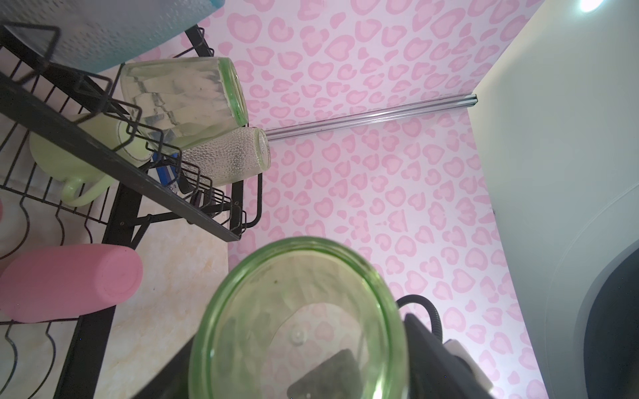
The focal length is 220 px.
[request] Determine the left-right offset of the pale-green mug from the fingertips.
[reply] Left by 306 mm
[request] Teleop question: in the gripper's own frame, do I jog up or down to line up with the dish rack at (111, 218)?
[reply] Down
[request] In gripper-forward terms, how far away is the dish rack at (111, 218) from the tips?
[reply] 242 mm
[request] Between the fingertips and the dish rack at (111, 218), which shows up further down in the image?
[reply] The fingertips
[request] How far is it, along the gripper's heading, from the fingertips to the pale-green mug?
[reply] 207 mm
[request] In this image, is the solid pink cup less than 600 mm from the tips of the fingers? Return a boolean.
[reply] True
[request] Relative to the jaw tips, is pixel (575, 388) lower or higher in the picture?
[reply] Lower
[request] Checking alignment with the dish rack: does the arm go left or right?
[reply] Left
